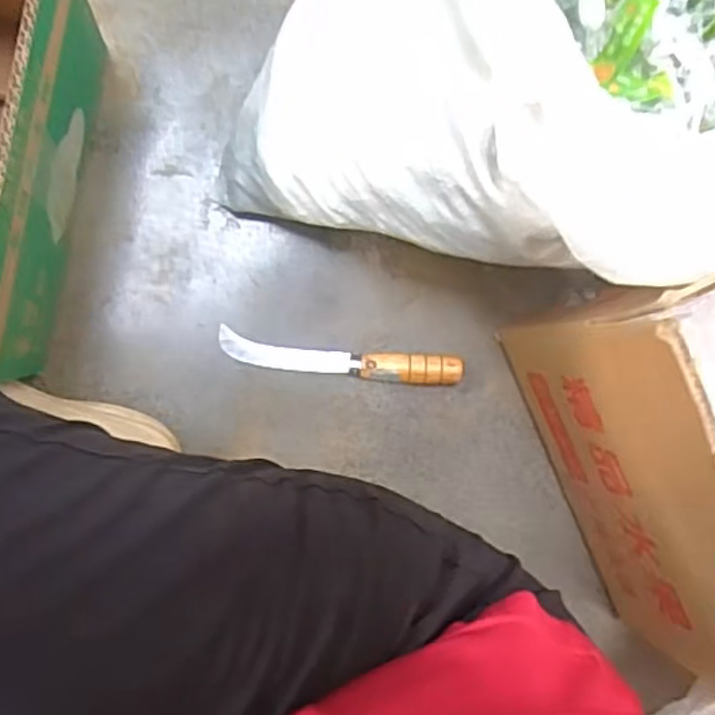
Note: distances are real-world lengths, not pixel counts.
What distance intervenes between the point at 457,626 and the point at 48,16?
1.253 ft

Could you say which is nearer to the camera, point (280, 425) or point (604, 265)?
point (604, 265)

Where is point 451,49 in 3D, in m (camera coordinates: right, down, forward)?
(0.052, -0.170, 0.426)

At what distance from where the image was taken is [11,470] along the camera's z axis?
248mm

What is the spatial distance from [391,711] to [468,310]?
1.339 ft

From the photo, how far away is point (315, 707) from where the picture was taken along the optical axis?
0.978 feet

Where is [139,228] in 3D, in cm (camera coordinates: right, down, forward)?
(-17.8, -10.5, 62.6)

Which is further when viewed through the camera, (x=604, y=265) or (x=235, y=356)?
(x=235, y=356)

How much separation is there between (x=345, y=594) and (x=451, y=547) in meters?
0.076

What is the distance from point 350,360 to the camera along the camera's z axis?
635mm

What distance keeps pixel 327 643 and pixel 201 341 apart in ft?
1.216

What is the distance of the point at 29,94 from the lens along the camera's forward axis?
0.418m

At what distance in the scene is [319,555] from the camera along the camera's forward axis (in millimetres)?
314

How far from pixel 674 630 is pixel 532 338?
236 millimetres

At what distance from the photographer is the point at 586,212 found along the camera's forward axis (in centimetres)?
42.8

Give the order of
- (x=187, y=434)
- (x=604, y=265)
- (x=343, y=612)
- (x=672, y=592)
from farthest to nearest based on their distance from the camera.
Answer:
(x=187, y=434)
(x=672, y=592)
(x=604, y=265)
(x=343, y=612)

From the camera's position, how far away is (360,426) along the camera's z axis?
64.9 cm

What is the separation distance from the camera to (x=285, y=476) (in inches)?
13.92

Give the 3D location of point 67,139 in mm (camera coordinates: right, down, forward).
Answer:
(-202, -152, 532)

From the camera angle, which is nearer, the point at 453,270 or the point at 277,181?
the point at 277,181

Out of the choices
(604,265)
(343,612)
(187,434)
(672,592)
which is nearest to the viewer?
(343,612)

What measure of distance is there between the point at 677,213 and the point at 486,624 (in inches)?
10.02

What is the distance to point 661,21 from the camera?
501mm
